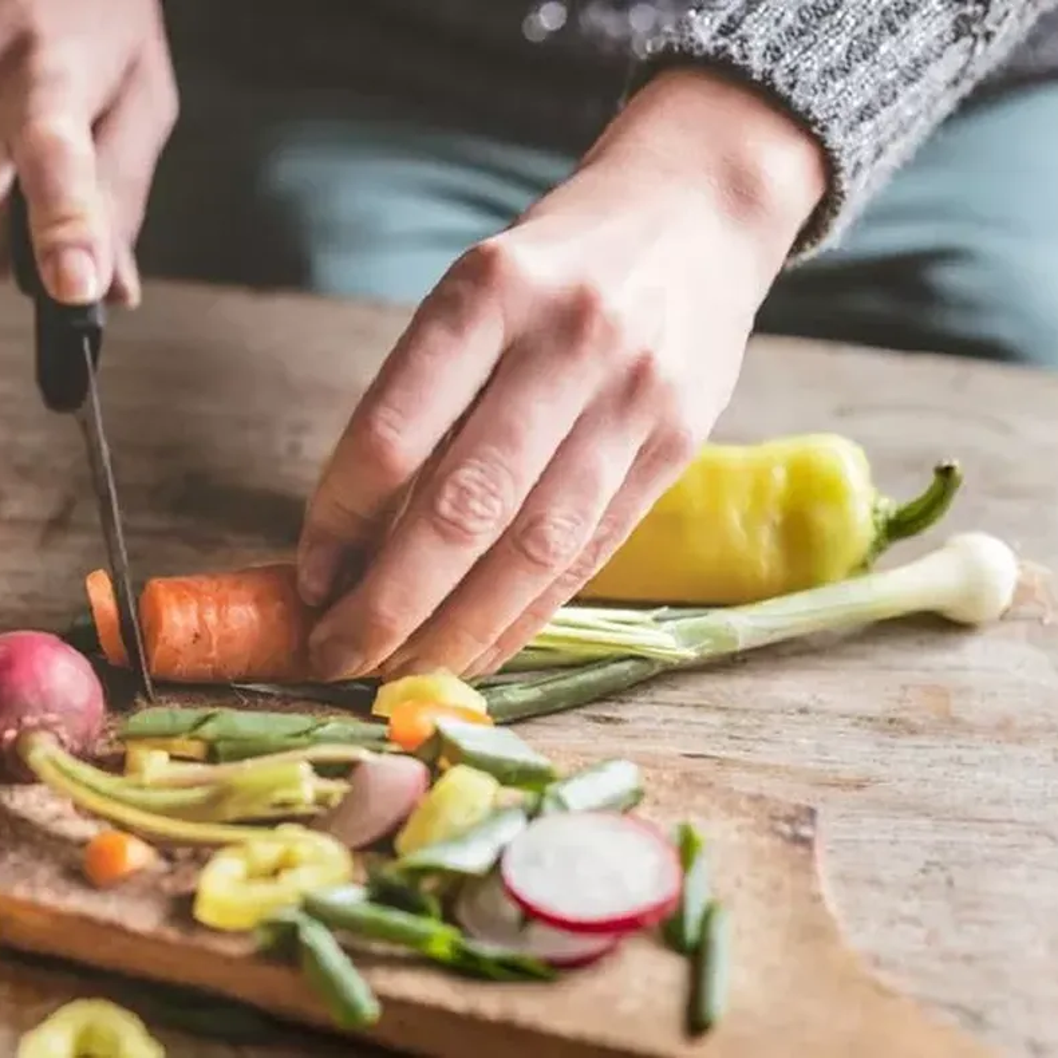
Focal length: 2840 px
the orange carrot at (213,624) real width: 3 cm
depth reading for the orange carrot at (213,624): 76 cm
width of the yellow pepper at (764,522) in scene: 4 cm
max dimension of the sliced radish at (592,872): 4 cm
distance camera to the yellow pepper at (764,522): 81 cm
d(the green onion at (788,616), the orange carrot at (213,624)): 17 cm
